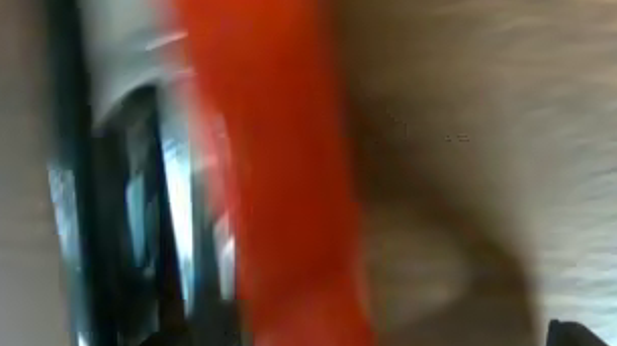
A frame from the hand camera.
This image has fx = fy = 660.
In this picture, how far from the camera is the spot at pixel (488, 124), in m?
The depth is 0.095 m.
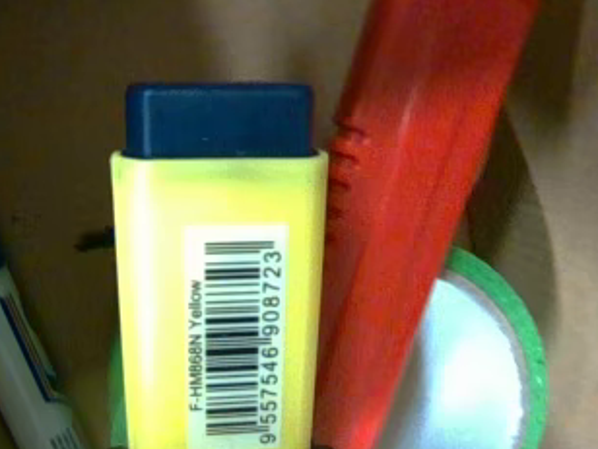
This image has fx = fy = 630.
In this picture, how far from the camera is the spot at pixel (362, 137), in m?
The depth is 0.096 m.
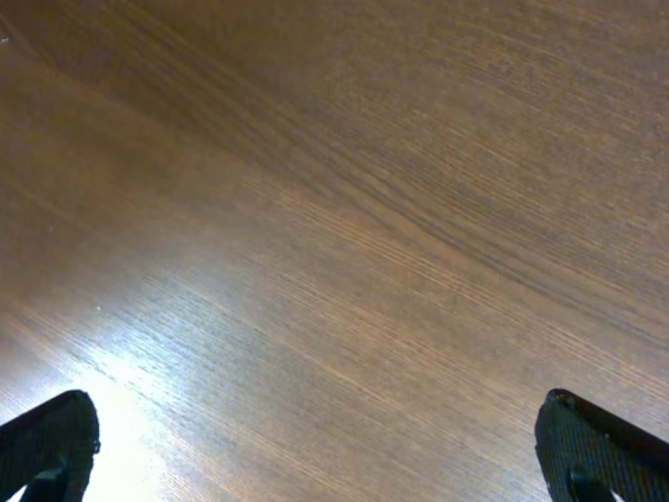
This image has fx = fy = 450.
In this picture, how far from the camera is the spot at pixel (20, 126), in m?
The depth is 0.341 m.
